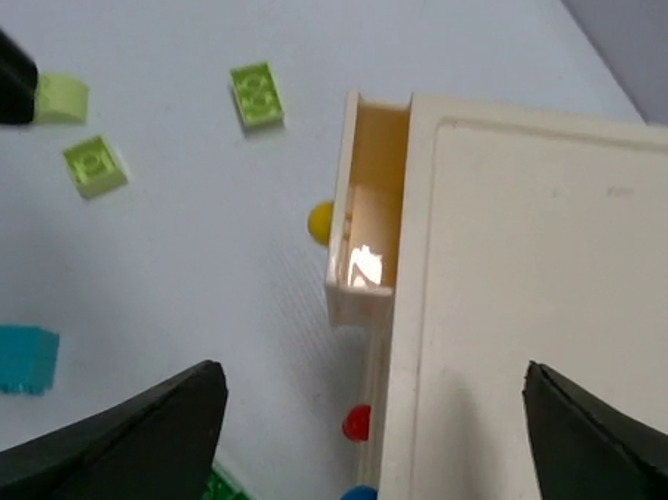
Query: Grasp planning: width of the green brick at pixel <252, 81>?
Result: 3.2 centimetres
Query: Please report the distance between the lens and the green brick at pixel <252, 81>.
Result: 44.9 centimetres
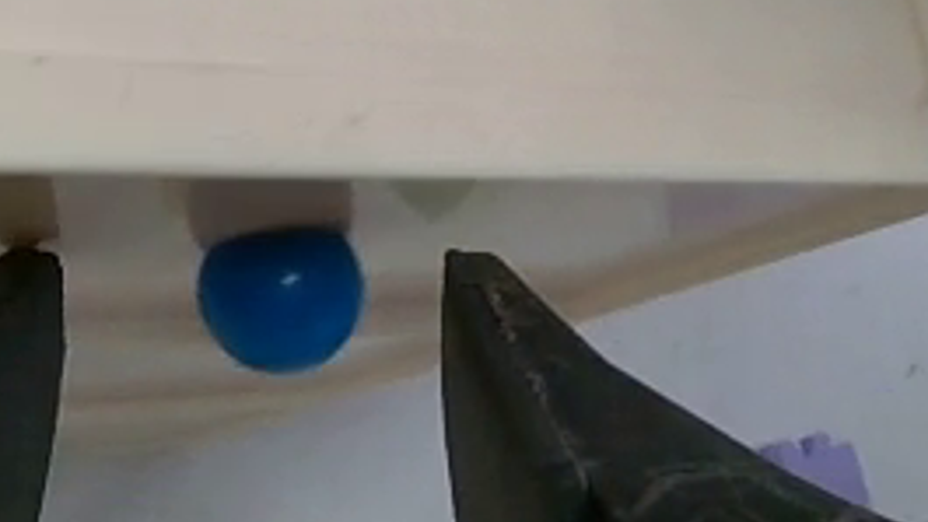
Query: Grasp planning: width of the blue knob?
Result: 1.8 centimetres
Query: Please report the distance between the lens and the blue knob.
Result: 15.1 centimetres
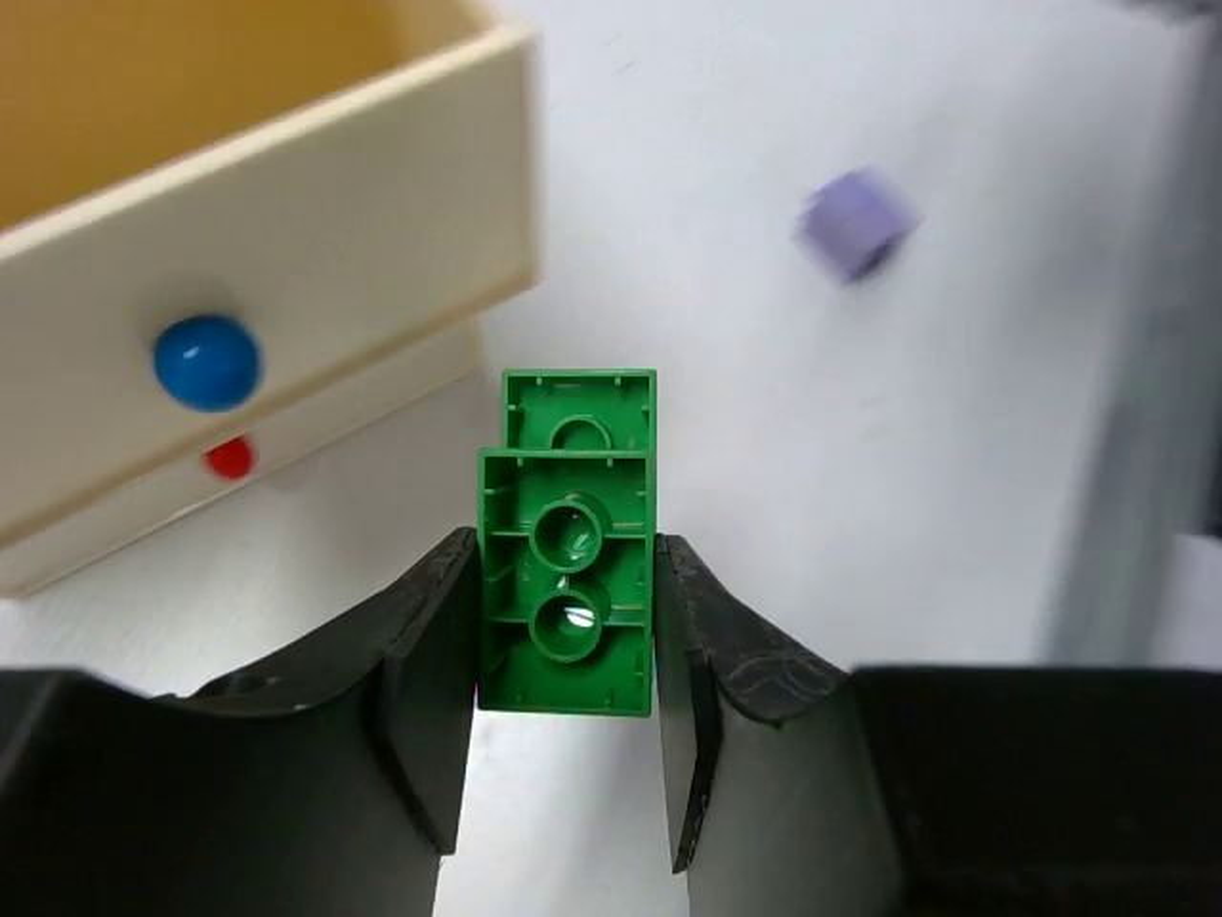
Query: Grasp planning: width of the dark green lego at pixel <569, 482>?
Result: 3.1 centimetres
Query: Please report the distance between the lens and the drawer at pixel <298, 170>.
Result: 11.9 centimetres
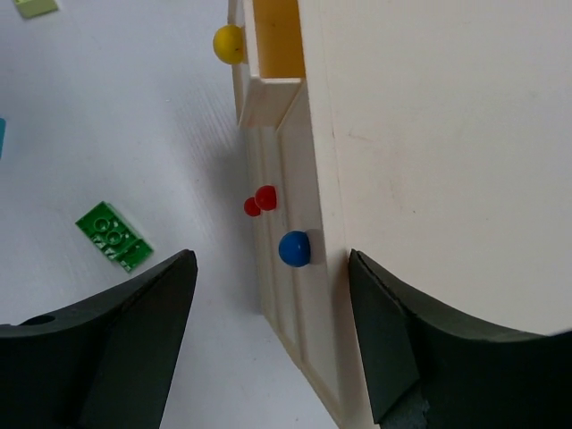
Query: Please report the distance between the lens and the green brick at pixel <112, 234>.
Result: 32.4 centimetres
